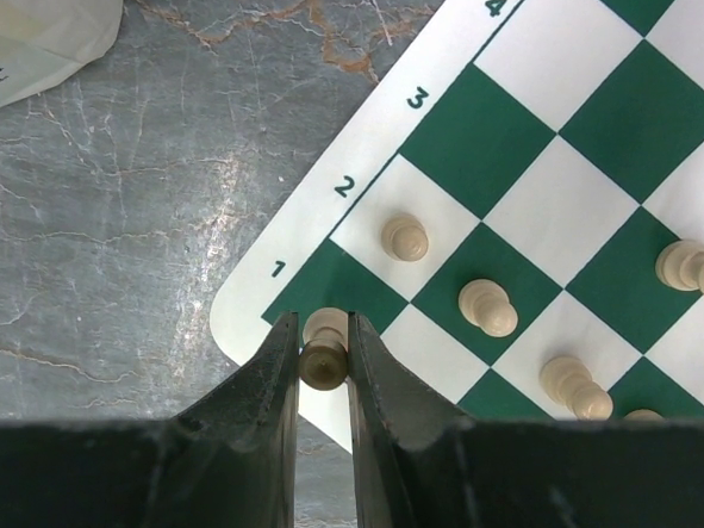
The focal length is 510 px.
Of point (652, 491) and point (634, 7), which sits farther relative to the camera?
point (634, 7)

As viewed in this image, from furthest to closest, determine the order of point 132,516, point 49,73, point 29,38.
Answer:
point 49,73 → point 29,38 → point 132,516

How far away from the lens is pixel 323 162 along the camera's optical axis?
0.174 m

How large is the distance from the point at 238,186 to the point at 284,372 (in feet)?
0.310

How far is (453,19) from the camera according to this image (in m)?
0.166

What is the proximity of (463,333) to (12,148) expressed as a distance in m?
0.173

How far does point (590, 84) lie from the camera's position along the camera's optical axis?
0.549 ft

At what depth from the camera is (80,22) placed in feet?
0.485

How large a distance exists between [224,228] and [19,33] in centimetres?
8.1

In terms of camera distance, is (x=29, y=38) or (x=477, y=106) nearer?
(x=29, y=38)

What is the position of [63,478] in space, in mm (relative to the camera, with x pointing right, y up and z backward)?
(-18, -13, -31)

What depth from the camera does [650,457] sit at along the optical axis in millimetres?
33

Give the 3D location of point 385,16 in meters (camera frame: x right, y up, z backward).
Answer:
(0.011, 0.081, -0.167)

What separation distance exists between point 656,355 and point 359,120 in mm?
131

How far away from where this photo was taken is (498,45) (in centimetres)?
16.6

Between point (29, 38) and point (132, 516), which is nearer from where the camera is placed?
point (132, 516)

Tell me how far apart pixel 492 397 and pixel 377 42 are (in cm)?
12.9

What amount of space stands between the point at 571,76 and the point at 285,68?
93 mm

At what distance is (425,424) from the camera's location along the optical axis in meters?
0.074

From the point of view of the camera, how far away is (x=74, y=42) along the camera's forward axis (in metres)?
0.152

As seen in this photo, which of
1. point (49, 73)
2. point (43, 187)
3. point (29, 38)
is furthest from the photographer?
point (43, 187)

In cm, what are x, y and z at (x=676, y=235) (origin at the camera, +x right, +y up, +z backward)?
(10.8, 1.0, -17.4)

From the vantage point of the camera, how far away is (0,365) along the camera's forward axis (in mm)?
190
